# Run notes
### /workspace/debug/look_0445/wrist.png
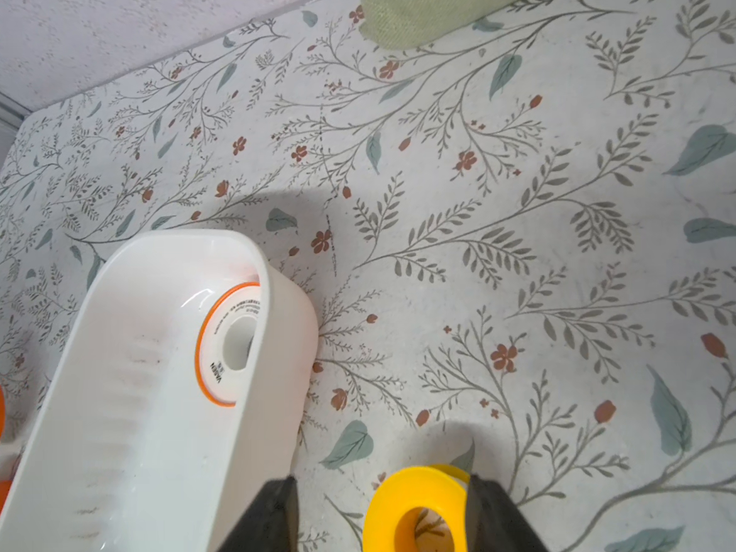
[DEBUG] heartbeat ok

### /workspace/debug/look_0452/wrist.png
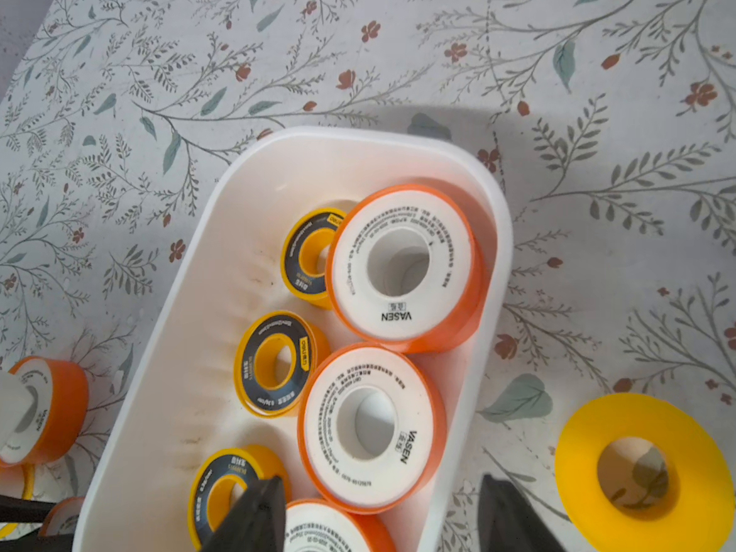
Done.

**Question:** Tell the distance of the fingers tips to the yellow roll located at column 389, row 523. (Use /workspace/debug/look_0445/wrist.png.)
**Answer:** Approximately 11.0 centimetres.

